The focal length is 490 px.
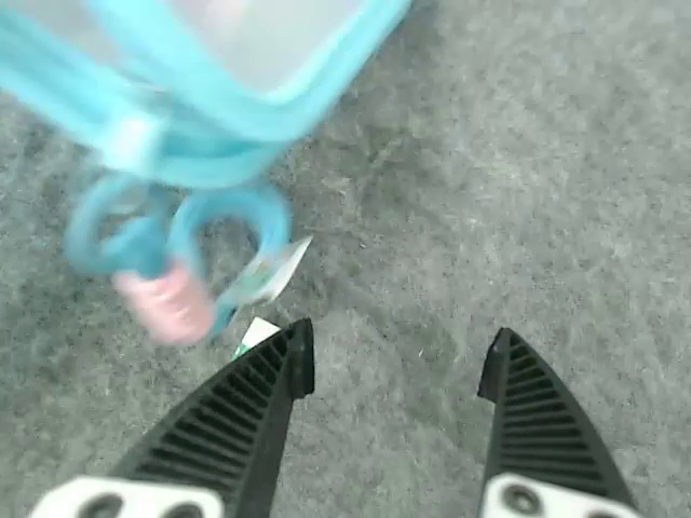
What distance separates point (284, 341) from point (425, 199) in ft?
0.405

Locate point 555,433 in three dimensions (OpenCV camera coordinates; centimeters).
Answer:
(3.7, 3.2, 9.0)

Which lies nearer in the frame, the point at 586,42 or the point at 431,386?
the point at 431,386

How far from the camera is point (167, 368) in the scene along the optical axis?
0.656ft

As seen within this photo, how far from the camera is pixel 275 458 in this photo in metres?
0.101

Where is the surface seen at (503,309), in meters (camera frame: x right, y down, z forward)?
(0.066, 0.022, 0.217)

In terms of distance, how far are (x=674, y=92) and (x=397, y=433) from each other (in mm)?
214

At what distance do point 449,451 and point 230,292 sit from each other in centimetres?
11.4

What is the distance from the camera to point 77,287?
20.2cm

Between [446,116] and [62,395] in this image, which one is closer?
[62,395]

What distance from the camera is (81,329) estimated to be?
199 mm

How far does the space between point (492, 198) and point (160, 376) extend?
0.164 metres

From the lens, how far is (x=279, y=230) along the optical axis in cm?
21.1

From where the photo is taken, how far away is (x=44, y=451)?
0.625ft

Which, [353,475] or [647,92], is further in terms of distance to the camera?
[647,92]

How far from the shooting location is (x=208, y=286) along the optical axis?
0.675 ft

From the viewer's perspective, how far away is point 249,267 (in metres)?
0.209
